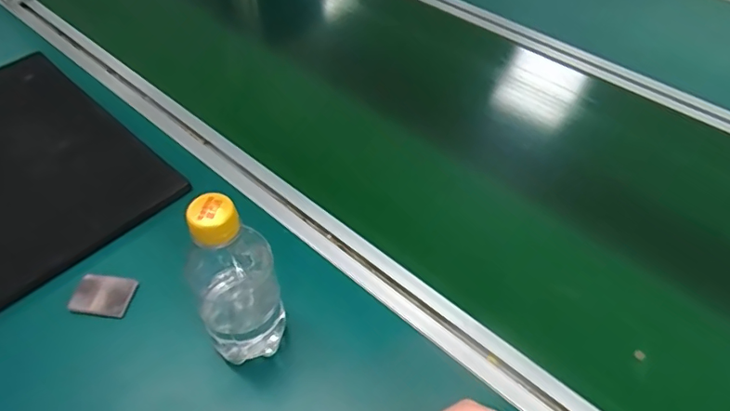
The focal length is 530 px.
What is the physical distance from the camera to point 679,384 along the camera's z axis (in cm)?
45.9

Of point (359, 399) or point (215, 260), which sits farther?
point (359, 399)

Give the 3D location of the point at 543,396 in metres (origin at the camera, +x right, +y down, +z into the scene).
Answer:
(0.142, 0.151, 0.421)

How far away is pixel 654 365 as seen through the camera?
0.467 metres

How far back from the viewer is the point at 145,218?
0.526 metres

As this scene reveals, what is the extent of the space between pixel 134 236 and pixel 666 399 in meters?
0.505

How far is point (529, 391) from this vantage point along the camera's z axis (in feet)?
1.380

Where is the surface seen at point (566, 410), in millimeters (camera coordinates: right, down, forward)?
(157, 160, 415)

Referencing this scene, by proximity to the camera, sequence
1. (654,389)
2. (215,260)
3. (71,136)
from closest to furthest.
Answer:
(215,260), (654,389), (71,136)

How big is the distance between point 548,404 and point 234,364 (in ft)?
0.818

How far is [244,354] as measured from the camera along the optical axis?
0.417 meters

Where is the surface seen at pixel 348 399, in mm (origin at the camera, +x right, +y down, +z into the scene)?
(-15, 173, 475)

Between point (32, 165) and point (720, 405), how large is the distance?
2.292ft

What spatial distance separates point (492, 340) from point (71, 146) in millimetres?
482

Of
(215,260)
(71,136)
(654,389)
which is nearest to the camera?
(215,260)

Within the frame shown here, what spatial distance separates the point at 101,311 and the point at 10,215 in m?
0.264

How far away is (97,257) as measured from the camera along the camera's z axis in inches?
19.46

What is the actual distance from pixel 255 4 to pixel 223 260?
1151 mm

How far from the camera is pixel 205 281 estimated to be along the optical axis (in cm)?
41.2

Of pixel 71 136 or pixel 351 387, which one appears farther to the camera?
pixel 71 136

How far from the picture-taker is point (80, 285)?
18.44 inches

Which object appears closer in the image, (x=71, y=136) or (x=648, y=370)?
(x=648, y=370)

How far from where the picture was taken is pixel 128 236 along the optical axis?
50.4 centimetres
